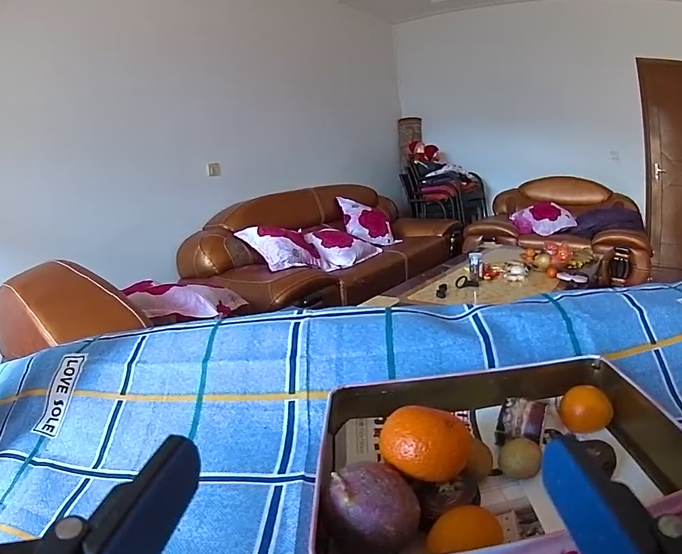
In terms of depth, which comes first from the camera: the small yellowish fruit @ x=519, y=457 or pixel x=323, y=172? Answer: The small yellowish fruit @ x=519, y=457
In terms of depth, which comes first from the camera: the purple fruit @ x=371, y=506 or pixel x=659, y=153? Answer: The purple fruit @ x=371, y=506
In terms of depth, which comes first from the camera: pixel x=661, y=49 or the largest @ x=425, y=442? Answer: The largest @ x=425, y=442
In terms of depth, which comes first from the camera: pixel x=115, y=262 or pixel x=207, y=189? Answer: Pixel x=115, y=262
